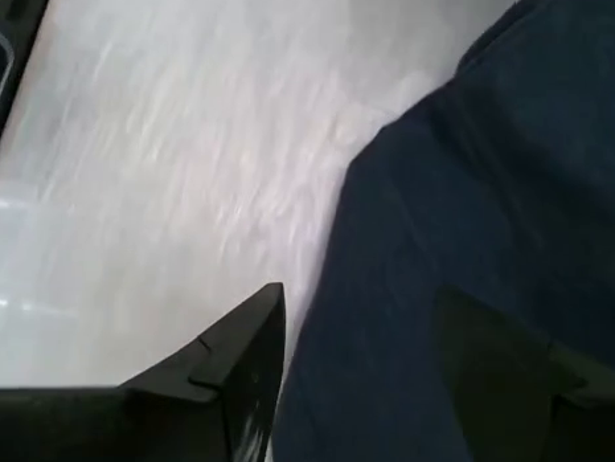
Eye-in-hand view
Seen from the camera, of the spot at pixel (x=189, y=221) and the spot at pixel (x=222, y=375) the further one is the spot at pixel (x=189, y=221).
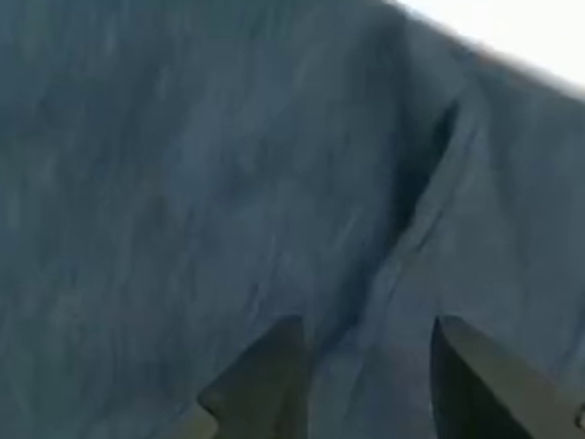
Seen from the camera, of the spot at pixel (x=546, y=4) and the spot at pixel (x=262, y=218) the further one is the spot at pixel (x=546, y=4).
